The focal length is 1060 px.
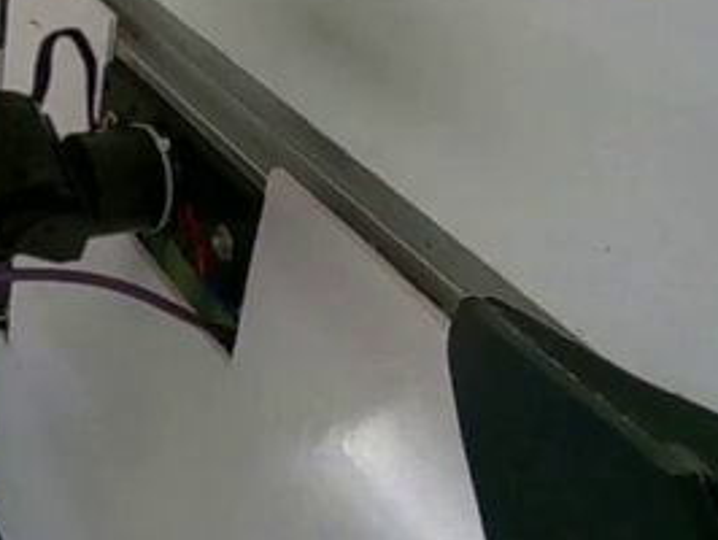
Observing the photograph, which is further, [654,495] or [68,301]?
[68,301]

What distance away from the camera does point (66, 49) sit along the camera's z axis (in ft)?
2.434

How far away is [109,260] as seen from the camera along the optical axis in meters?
0.741

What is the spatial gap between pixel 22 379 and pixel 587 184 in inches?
27.53

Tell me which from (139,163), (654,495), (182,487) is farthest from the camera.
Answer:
(182,487)

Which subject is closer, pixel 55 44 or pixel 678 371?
pixel 678 371

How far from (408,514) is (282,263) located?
0.463ft

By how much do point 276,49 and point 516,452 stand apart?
0.431 meters

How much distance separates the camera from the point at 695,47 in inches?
13.52

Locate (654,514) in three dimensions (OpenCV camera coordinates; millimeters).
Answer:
(24, 20, 94)

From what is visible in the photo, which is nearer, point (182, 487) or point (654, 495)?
point (654, 495)

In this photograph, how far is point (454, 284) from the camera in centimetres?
45.4

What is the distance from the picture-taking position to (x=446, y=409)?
464 mm

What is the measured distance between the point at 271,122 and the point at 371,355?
134 mm

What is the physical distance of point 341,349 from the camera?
1.710 feet

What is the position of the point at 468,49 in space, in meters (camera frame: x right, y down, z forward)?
(0.042, -0.087, 0.423)

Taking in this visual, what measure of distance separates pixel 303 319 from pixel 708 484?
0.461m

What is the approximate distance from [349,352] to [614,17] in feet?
0.700

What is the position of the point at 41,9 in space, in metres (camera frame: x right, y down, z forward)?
(-0.239, -0.197, 0.763)

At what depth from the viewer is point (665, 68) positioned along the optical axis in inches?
13.92

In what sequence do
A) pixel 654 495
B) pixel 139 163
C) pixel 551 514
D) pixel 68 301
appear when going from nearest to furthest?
pixel 654 495 < pixel 551 514 < pixel 139 163 < pixel 68 301

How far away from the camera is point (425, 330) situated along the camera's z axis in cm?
46.7

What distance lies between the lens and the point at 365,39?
474mm
